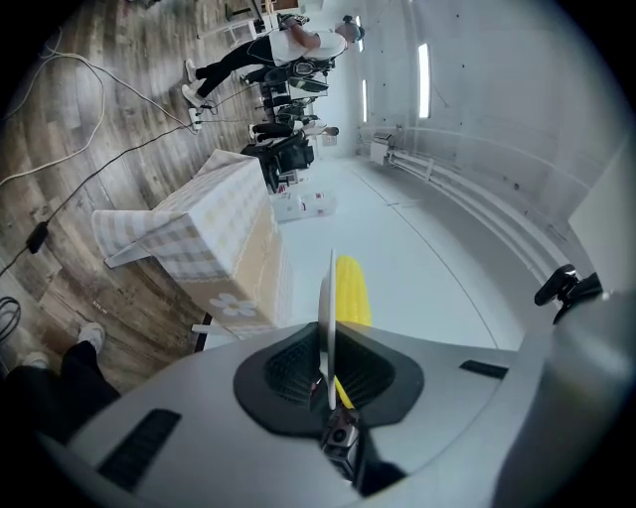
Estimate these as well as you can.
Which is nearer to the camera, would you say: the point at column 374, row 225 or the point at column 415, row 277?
the point at column 415, row 277
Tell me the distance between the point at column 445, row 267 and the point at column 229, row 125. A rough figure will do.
about 309 centimeters
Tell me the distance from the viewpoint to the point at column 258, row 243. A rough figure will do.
about 60 centimeters
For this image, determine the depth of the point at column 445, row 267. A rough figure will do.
about 113 centimeters
